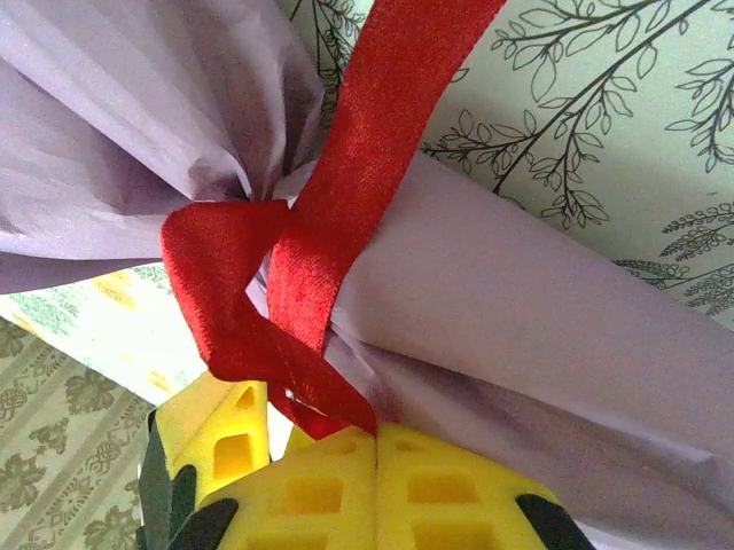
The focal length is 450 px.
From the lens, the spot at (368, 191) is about 8.6 cm away.
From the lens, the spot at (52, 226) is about 8.4 cm away.
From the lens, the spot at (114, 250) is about 9.3 cm away.
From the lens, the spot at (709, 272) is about 10.8 cm away.
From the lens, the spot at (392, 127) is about 8.4 cm away.
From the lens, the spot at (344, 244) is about 8.9 cm away.
